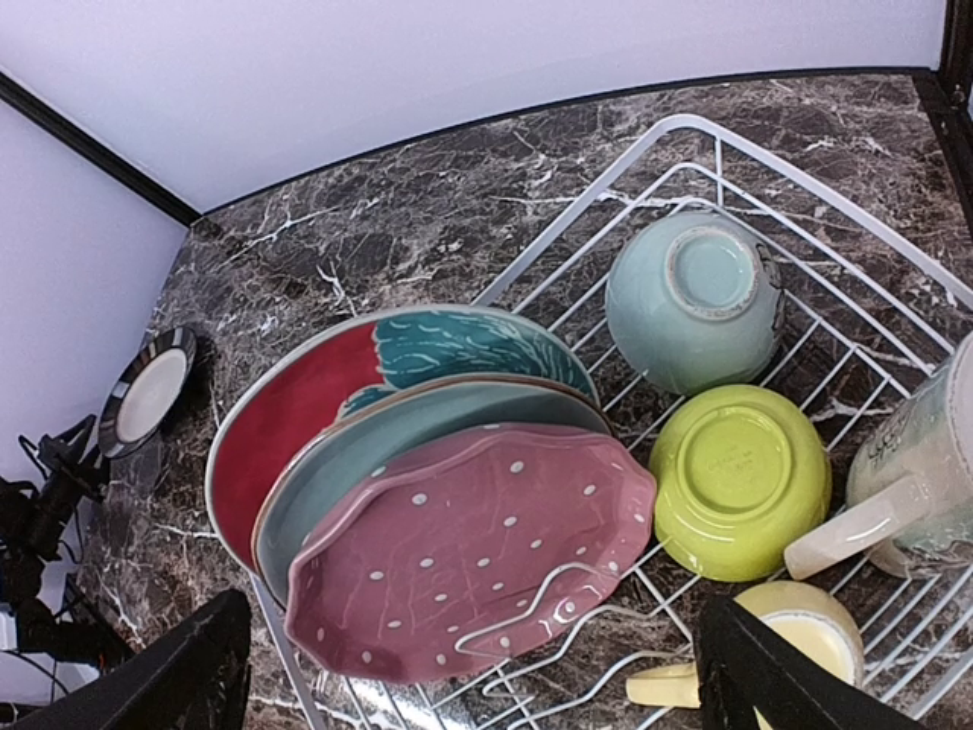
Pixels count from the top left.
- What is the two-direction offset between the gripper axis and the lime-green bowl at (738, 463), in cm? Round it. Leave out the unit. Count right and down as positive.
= 13, 6
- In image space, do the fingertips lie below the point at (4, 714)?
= no
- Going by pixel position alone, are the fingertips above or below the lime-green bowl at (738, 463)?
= below
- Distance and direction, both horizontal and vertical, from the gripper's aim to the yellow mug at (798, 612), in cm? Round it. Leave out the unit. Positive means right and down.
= 12, 6
